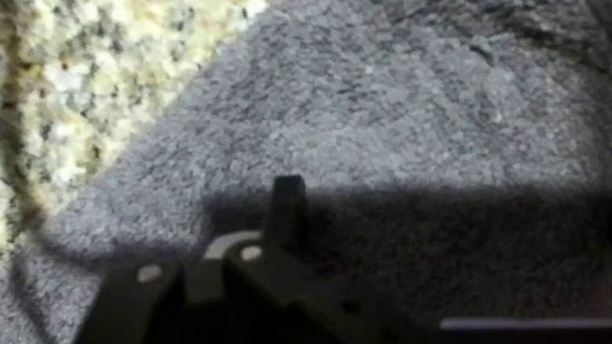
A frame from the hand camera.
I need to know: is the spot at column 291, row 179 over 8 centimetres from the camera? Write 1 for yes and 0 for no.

1

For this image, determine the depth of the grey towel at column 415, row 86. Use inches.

6.0 inches.

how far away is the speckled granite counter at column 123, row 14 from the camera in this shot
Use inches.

6.6 inches.

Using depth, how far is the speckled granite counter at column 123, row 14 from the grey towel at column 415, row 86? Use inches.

3.4 inches.

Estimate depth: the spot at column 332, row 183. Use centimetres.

16.1 centimetres.

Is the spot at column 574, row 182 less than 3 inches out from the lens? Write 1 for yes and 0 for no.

0

